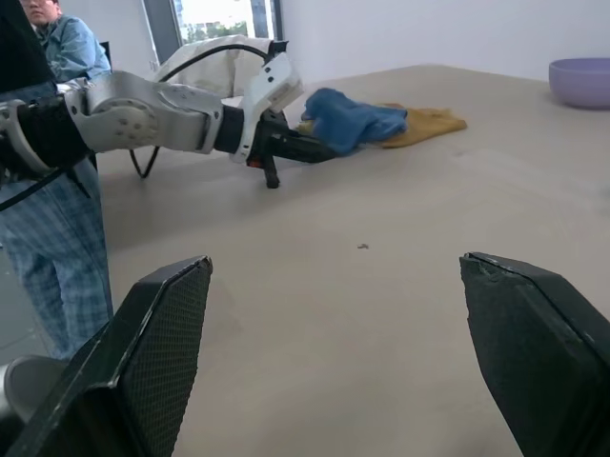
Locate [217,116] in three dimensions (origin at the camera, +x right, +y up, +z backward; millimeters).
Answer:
(-79, 108, -363)

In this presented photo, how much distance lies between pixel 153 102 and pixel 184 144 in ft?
0.158

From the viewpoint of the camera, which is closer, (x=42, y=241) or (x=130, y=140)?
(x=130, y=140)

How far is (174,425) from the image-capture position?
0.240ft

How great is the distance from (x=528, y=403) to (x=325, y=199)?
28.6 centimetres

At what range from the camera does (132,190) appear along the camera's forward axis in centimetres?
40.2

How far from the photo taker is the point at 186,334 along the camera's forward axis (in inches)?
3.19

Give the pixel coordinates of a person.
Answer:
(52, 32)

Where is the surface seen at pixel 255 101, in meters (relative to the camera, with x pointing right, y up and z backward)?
(-0.042, 0.122, -0.359)

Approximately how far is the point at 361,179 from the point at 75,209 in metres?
0.654

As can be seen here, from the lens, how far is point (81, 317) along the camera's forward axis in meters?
0.823

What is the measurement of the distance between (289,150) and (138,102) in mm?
153

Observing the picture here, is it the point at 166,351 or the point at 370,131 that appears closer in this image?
the point at 166,351

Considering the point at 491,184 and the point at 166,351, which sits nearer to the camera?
the point at 166,351

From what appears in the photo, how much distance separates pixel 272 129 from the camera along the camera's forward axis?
0.383 m

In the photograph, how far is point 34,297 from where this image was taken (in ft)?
3.015

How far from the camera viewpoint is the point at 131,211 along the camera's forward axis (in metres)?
0.363

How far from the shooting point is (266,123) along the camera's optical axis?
1.242ft
